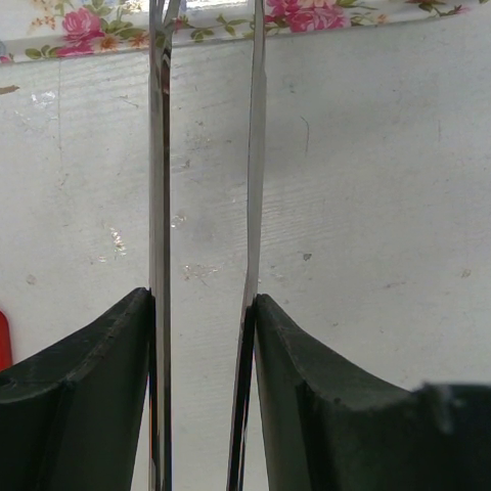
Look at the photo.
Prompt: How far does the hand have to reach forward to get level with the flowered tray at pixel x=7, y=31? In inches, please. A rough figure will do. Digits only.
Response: 5

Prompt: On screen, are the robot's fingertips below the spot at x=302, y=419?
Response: no

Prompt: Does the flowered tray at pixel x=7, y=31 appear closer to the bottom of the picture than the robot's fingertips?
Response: no

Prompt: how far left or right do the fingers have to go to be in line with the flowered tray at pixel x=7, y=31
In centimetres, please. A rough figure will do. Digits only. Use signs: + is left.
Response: 10

